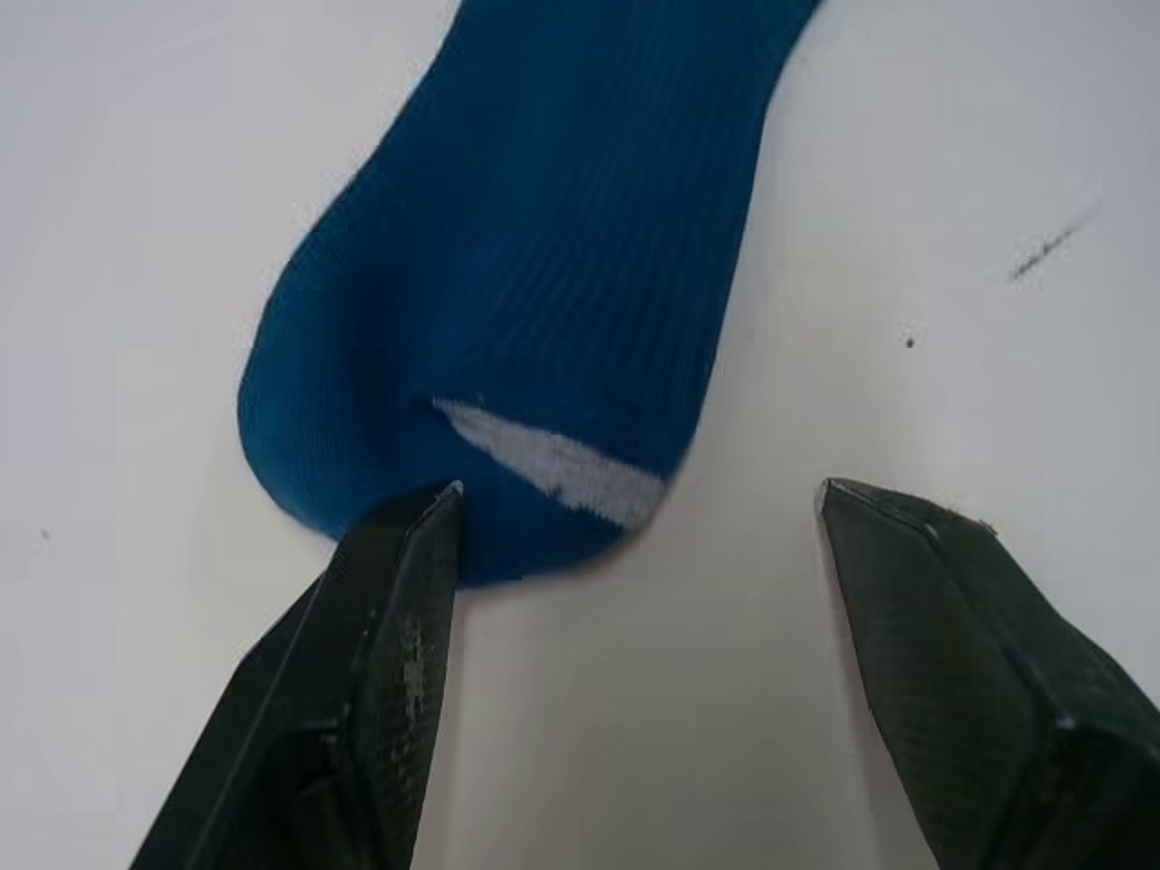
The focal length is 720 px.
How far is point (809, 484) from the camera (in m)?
0.101
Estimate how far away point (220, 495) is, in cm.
11.4
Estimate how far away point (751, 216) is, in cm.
12.3
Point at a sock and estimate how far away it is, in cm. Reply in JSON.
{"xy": [497, 312], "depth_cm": 10.7}
